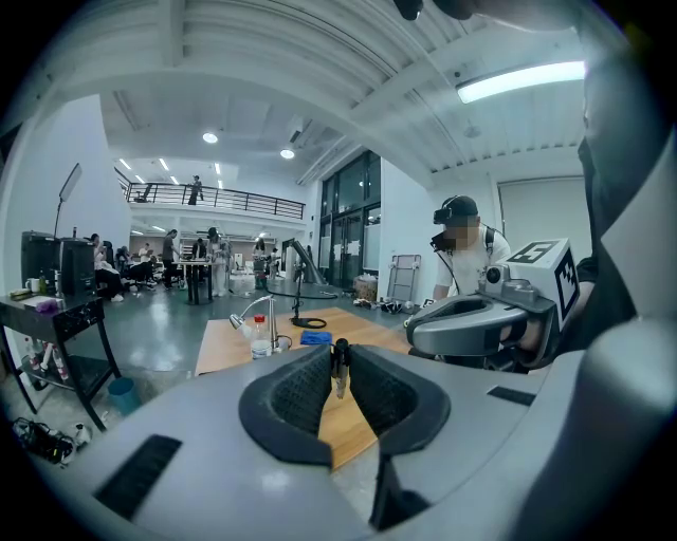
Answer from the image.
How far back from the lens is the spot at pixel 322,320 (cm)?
104cm
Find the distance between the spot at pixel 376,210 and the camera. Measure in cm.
426cm
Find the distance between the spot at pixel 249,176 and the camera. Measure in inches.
200in
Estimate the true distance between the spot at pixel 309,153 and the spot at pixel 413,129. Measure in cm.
453cm
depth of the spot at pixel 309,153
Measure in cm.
486cm
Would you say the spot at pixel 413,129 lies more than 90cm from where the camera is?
Yep
